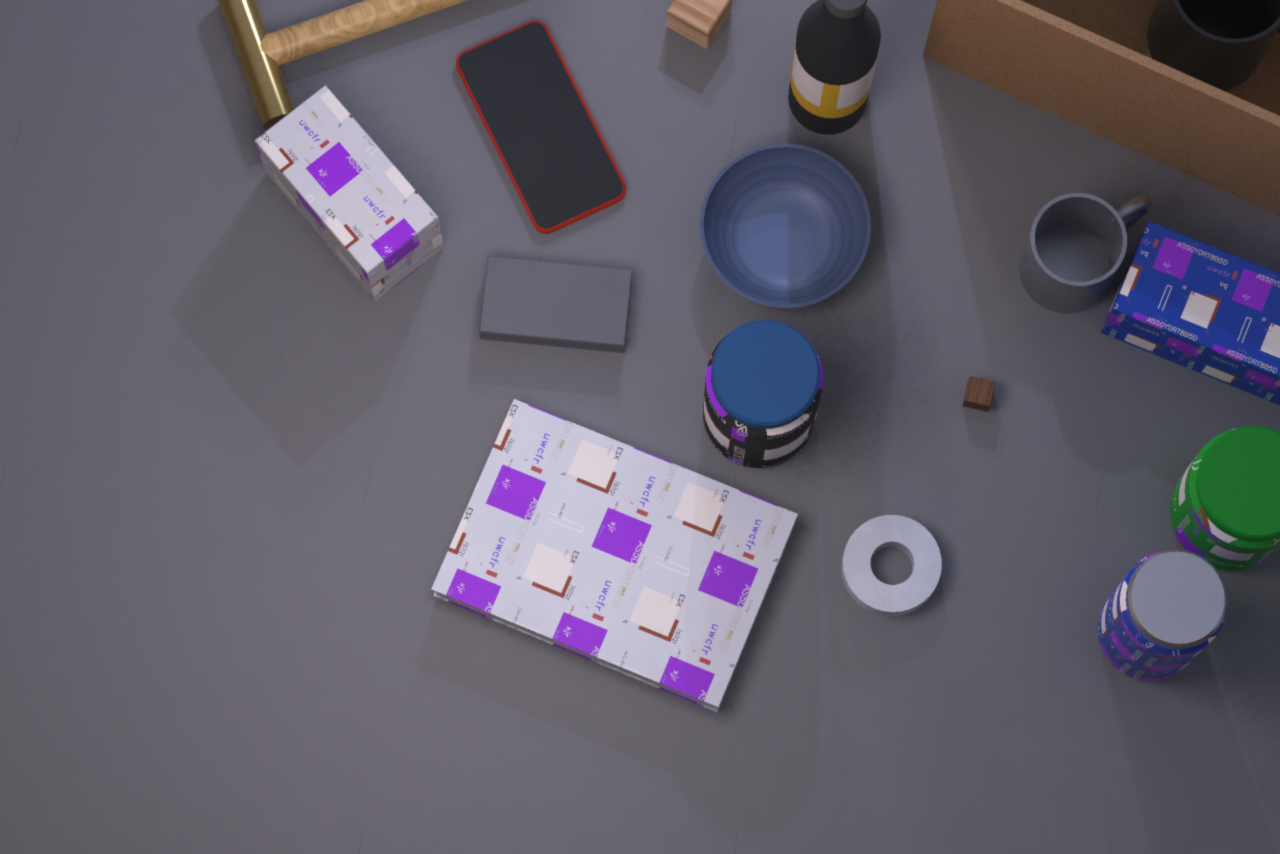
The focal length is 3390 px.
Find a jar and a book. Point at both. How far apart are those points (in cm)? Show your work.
Jar: pixel (1162, 614), depth ~ 232.5 cm
Book: pixel (614, 555), depth ~ 244.8 cm
Gap in the image plane ~ 37.8 cm
Depth gap = 244.8 - 232.5 = 12.3 cm
Total distance = sqrt(gap in the image plane**2 + depth gap**2) = sqrt(37.8**2 + 12.3**2) = 39.8 cm
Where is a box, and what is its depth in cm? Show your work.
Location: (350, 193)
Edge pixels: (285, 116), (415, 269)
Span in the image = sqrt((415 - 285)**2 + (269 - 116)**2) = 201 px
True span ~ 14.7 cm
Distance = focal length * true span / span in the image = 3390 * 14.7 / 201 = 247.9 cm
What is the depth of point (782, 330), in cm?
237.8
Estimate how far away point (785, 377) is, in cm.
237.1
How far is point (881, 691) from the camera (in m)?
2.455
